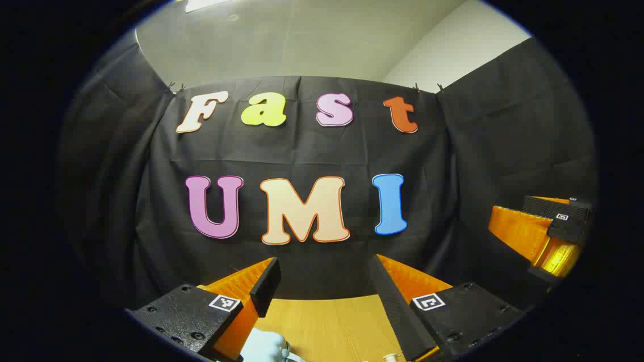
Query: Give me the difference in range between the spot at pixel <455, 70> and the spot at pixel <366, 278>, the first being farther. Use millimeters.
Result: 310
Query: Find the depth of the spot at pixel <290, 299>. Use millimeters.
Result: 628
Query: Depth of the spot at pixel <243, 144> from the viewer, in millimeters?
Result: 767
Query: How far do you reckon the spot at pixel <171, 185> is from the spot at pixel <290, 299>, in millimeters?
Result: 828
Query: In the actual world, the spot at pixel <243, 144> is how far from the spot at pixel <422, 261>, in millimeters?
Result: 1022
